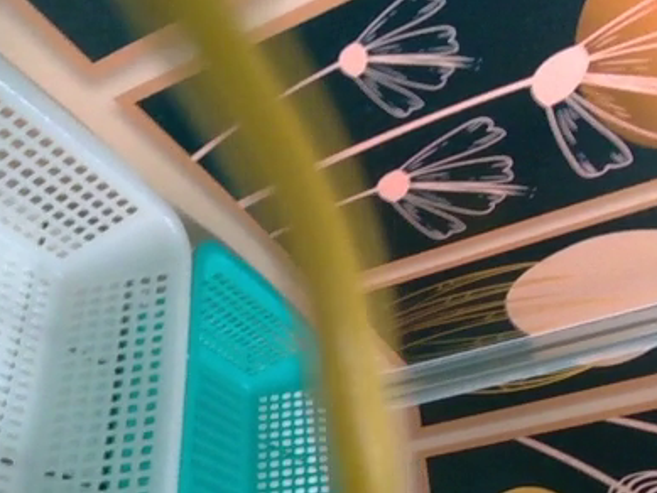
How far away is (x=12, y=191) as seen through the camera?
1.555 ft

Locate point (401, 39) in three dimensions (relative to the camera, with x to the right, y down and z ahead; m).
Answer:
(0.052, -0.147, 0.483)

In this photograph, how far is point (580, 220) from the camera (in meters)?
0.667

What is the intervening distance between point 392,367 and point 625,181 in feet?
1.412

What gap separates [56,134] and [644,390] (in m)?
0.715

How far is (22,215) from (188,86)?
15.3 centimetres

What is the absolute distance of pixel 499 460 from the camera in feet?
2.774

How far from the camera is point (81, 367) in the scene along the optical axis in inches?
19.40

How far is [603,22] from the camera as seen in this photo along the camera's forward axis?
0.475 meters

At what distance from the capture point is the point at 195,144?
1.834 ft

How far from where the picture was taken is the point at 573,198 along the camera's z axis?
63.8cm

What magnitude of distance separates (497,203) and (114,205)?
350mm

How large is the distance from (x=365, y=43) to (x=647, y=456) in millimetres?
599

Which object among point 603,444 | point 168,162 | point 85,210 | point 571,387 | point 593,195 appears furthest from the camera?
point 571,387

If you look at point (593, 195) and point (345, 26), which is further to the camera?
point (593, 195)

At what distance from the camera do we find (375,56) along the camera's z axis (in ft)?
1.619

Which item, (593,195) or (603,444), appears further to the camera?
(603,444)

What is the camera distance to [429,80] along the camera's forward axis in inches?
20.26

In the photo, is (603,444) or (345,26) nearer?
(345,26)

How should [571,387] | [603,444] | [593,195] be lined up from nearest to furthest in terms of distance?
[593,195] → [603,444] → [571,387]

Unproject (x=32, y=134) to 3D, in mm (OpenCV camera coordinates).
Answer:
(-193, -73, 446)

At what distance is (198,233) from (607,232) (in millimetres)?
415

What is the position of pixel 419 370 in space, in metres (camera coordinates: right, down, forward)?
(0.128, 0.174, 0.926)
